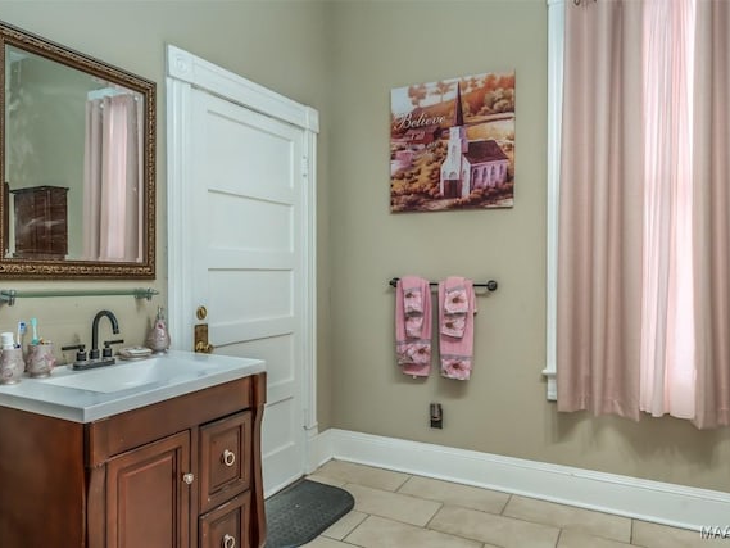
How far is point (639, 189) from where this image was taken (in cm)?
228

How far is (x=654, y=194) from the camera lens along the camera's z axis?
7.57ft

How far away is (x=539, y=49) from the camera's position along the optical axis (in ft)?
8.49

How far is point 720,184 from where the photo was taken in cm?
213

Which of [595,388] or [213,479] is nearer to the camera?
[213,479]

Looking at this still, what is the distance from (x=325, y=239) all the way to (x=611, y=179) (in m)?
1.61

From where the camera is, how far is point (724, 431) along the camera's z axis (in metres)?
2.26

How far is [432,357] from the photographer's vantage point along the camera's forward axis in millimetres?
2862

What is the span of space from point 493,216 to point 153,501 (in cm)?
204

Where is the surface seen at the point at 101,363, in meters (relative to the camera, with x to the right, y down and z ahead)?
(-0.88, 0.30, 1.71)

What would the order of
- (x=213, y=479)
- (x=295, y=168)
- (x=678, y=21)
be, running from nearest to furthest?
(x=213, y=479)
(x=678, y=21)
(x=295, y=168)

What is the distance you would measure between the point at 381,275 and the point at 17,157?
188 centimetres

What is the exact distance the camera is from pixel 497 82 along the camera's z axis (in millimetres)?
2676

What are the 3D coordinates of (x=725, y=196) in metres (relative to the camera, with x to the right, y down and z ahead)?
(1.52, -0.32, 2.13)

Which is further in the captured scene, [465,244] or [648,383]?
[465,244]

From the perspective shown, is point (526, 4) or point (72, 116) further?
point (526, 4)

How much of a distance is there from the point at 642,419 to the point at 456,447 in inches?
37.4

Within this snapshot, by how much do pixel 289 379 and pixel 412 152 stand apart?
1.45 meters

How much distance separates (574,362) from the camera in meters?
2.46

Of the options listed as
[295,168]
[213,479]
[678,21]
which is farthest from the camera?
[295,168]

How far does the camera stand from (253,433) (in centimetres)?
179

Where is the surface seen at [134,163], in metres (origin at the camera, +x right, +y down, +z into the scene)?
(-0.88, -0.42, 1.95)

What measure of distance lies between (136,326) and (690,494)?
2527 mm
